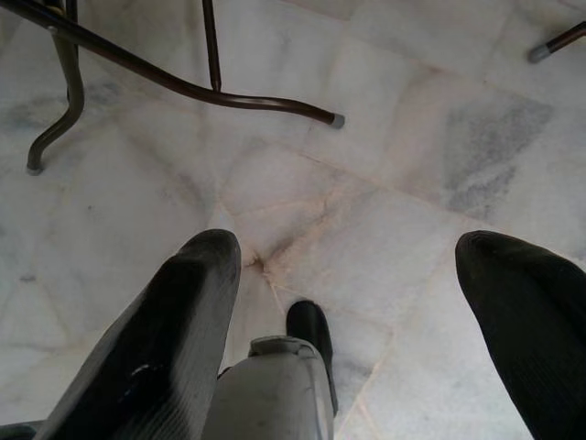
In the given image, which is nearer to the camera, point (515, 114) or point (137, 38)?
point (515, 114)

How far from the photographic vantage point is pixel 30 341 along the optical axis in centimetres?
72.9

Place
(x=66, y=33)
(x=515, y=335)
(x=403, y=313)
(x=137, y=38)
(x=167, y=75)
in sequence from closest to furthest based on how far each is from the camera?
1. (x=515, y=335)
2. (x=66, y=33)
3. (x=167, y=75)
4. (x=403, y=313)
5. (x=137, y=38)

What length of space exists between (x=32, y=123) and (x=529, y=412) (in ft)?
3.399

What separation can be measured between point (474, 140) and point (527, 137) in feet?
0.308

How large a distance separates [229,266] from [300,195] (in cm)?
61.3

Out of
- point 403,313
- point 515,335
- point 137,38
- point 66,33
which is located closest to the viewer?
point 515,335

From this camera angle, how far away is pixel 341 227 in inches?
26.66

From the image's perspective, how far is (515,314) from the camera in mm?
74

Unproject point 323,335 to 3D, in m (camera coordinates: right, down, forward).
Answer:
(0.057, 0.207, 0.631)

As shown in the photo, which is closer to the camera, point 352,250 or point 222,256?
point 222,256

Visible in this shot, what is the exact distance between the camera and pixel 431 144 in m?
0.686

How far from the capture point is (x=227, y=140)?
0.744 meters

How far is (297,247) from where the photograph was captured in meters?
0.681

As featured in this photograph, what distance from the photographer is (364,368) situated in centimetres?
62.6

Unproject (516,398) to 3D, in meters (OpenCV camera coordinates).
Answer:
(0.047, 0.038, 0.075)

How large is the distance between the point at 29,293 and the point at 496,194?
3.037ft

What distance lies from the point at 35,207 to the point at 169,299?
90.0cm

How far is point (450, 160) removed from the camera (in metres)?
0.676

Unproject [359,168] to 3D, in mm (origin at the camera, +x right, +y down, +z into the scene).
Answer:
(130, -87, 695)

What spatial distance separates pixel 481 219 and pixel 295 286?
1.154 ft

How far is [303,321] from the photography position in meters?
0.637

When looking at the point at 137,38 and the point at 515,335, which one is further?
the point at 137,38
